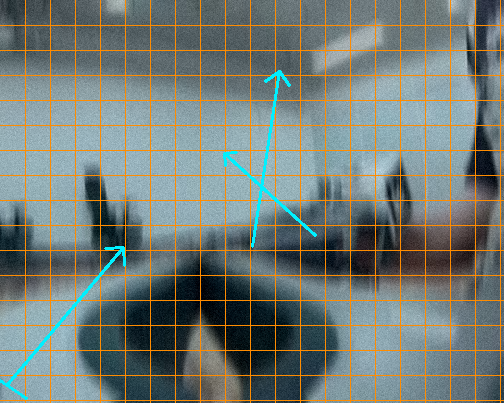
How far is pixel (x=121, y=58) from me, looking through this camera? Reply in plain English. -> I'd say 2.23 metres.
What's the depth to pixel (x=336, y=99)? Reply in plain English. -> Around 4.18 metres.
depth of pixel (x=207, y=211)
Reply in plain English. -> Pixel (x=207, y=211) sits about 3.42 metres away.
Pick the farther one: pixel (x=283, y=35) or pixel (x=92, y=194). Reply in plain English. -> Farther: pixel (x=283, y=35)
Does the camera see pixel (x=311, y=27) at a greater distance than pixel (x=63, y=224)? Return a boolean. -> True
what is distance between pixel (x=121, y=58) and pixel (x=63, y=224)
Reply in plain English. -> approx 2.51 metres
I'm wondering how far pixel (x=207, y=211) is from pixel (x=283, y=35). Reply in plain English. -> My estimate is 3.59 metres.
